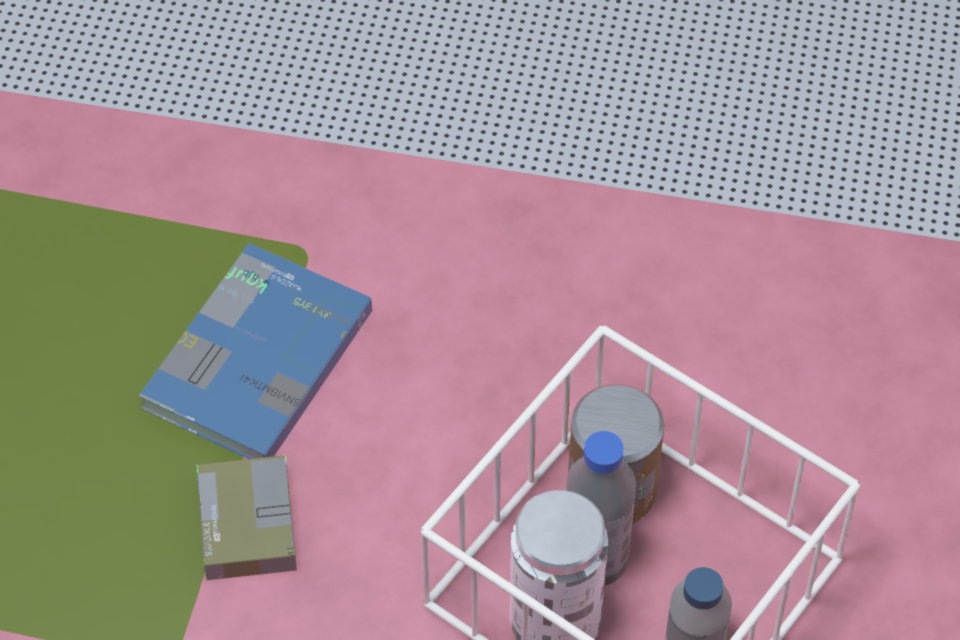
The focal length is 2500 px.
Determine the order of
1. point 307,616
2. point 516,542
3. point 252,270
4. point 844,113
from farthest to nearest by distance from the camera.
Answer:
point 844,113, point 252,270, point 307,616, point 516,542

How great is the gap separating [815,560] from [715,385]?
230mm

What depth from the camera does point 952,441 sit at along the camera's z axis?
2096mm

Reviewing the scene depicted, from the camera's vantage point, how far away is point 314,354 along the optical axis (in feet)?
6.955

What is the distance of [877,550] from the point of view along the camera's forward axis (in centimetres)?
203.7

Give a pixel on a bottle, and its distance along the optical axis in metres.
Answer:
[699, 607], 1.911 metres

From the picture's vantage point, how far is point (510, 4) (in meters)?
3.450

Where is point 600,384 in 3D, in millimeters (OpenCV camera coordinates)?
(100, 54, 2078)

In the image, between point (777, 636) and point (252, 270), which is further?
point (252, 270)

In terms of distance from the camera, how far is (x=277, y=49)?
340.3cm

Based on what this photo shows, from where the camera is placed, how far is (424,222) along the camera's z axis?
7.298ft

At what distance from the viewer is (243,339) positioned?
6.983ft

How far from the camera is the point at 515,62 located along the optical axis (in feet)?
11.125

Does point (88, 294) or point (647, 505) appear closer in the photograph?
point (647, 505)

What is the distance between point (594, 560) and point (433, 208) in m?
0.473

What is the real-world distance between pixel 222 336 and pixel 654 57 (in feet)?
4.581

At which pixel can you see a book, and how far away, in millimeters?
[256, 354], 2120 millimeters

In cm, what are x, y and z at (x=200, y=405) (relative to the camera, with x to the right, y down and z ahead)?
(-23.4, 7.2, 209.1)

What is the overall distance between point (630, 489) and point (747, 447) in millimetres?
123
